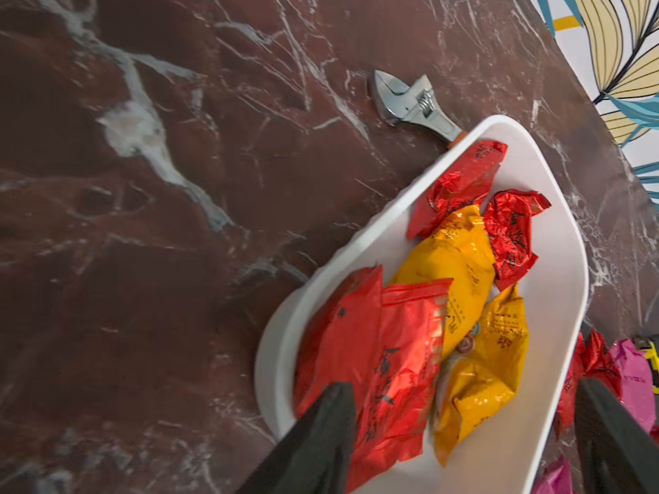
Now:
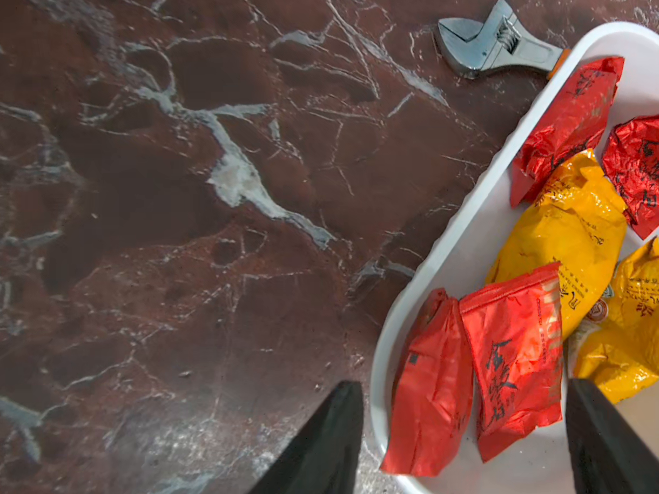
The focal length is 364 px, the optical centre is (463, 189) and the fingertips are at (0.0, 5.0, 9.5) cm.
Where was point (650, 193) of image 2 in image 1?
[511, 254]
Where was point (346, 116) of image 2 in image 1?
[274, 114]
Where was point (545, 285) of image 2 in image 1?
[437, 299]
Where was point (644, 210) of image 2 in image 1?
[506, 268]
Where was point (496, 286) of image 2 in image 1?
[401, 289]
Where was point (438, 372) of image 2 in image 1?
[358, 334]
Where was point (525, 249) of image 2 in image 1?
[421, 270]
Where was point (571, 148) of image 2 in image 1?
[462, 201]
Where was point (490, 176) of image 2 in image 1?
[398, 204]
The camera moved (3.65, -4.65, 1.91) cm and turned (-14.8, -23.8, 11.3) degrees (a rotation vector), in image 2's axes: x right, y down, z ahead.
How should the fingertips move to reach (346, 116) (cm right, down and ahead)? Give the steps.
Same point in image 1: (274, 114)
Lens distortion: small
With the camera's turn undone = (274, 114) rotated by (14.8, 23.8, -11.3) degrees = (414, 48)
Parallax in x = 414 - 346 = 68 px
Pixels from centre = 414 - 463 = -49 px
Depth = (focal length * move right - pixels from centre * move ahead) / parallax = (364 * 3.65 - (-49) * 1.91) / 68 = (1328.6 - (-93.59)) / 68 = 1422.19 / 68 = 20.9 cm
Right of the camera ≈ -6.7 cm
Down from the camera ≈ -3.9 cm
From the fingertips = (right, down, depth) - fingertips = (-6.7, -3.9, 20.9) - (0.0, 5.0, 9.5) = (-6.7, -8.9, 11.4) cm
Between the fingers? no
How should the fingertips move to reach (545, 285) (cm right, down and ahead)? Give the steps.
Same point in image 1: (437, 299)
Lens distortion: small
With the camera's turn undone = (437, 299) rotated by (14.8, 23.8, -11.3) degrees = (605, 193)
Parallax in y = 193 - 285 = -92 px
Pixels from centre = 193 - 189 = 4 px
Depth = (focal length * move down - pixels from centre * move ahead) / parallax = (364 * (-4.65) - 4 * 1.91) / (-92) = (-1692.6 - 7.64) / (-92) = -1700.24 / (-92) = 18.5 cm
Right of the camera ≈ 4.2 cm
Down from the camera ≈ 4.6 cm
From the fingertips = (right, down, depth) - fingertips = (4.2, 4.6, 18.5) - (0.0, 5.0, 9.5) = (4.2, -0.4, 9.0) cm
Between the fingers? no
